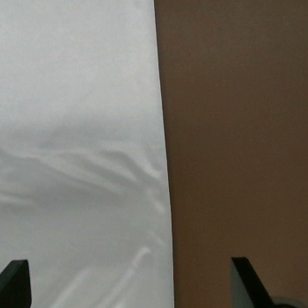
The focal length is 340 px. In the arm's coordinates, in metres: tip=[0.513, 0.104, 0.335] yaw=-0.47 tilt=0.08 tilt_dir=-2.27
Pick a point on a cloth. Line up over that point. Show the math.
Cloth: at (10, 102)
Where the gripper would land: (148, 134)
Gap right in the image ≈ -0.198 m
Gap up in the image ≈ 0.050 m
Image right, in the arm's axes = (cos(yaw), sin(yaw)) = (cos(-0.47), sin(-0.47)) = (0.892, -0.453)
Image up, in the arm's axes = (-sin(yaw), cos(yaw)) = (0.453, 0.892)
Move = gap right × image right + gap up × image up = -0.198 × (0.892, -0.453) + 0.050 × (0.453, 0.892) = (-0.154, 0.134) m
Goal = tip + move = (0.513, 0.104) + (-0.154, 0.134) = (0.359, 0.238) m
Length of the move = √((-0.154)² + 0.134²) = 0.204 m
Lined up before the move (within 0.02 m)? 0.204 ≥ 0.02, so no
